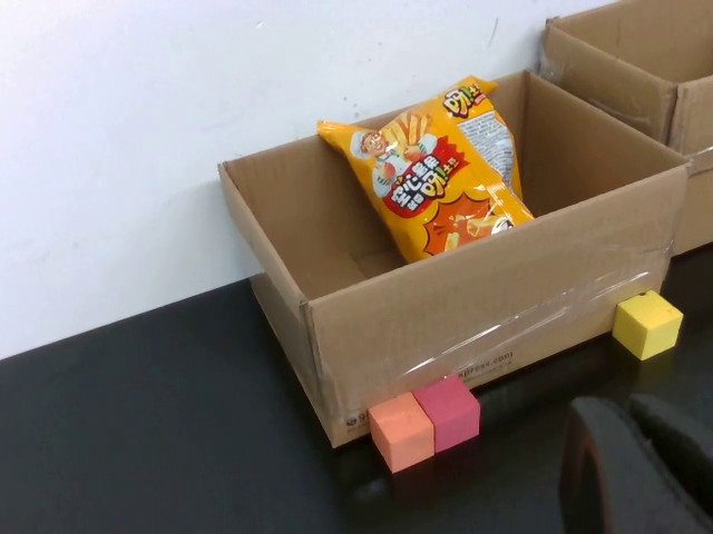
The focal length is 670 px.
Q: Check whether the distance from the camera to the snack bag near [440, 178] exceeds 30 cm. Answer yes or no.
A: Yes.
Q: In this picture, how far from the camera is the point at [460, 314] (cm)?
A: 47.8
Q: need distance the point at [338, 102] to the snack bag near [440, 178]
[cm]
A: 13.7
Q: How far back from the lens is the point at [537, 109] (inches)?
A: 25.6
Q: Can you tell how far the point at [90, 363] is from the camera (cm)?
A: 61.8
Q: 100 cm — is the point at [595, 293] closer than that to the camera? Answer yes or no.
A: Yes.
